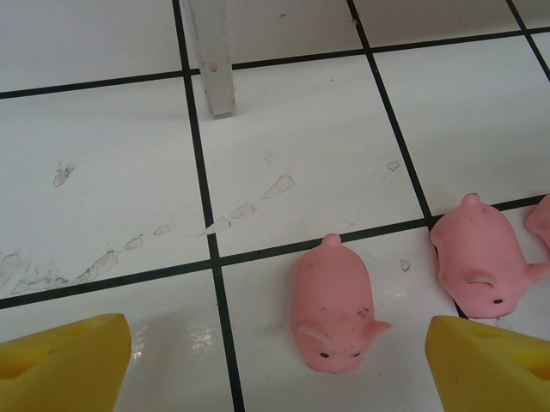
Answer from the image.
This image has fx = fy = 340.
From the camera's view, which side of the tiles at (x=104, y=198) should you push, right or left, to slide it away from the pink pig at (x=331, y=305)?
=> right
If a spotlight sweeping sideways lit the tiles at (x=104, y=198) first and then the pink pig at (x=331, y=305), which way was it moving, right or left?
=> right
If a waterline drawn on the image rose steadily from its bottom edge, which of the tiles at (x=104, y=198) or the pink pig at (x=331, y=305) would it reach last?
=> the tiles
